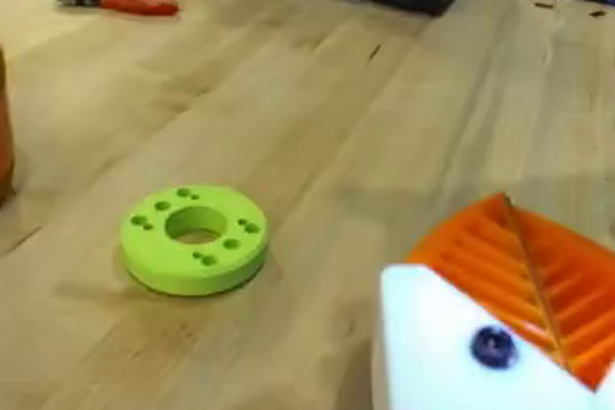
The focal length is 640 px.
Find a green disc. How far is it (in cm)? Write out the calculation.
Pixel: (197, 228)
Edge pixels: (121, 240), (265, 240)
Span in pixels = 265 - 121 = 144 px
Actual span ≈ 8.5 cm
Depth = focal length × actual span / span in pixels = 640 × 8.5 / 144 = 37.8 cm
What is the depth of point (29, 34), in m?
0.636
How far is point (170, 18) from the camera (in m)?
0.706
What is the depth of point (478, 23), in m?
0.790
